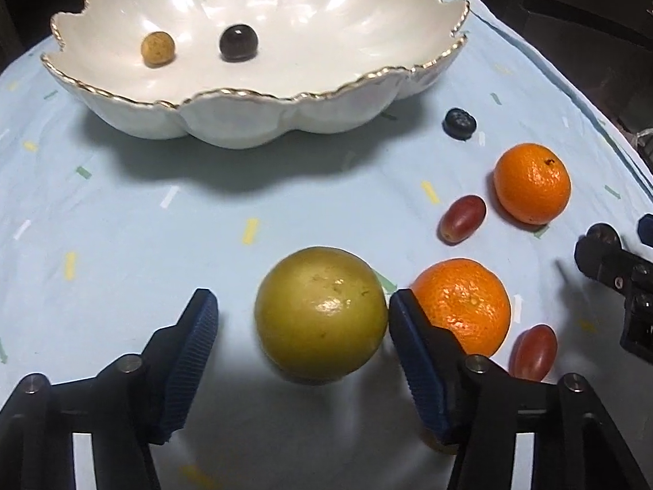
If only the right half of the picture were kept, would the tan fruit at (158, 49) be cropped out?
=> yes
If pixel size alone were used to judge real size, would that method underestimate or overestimate the tan fruit at (158, 49) relative to the yellow-green round fruit at (321, 315)?
=> underestimate
For a vector drawn from the yellow-green round fruit at (321, 315) to the tan fruit at (158, 49) in image coordinates, does its horizontal component point left or right?
=> left
If the tan fruit at (158, 49) and the yellow-green round fruit at (321, 315) were slid sideways until both sat on one line of sight from the camera, which would block the view of the other, the yellow-green round fruit at (321, 315) or the tan fruit at (158, 49)?
=> the yellow-green round fruit
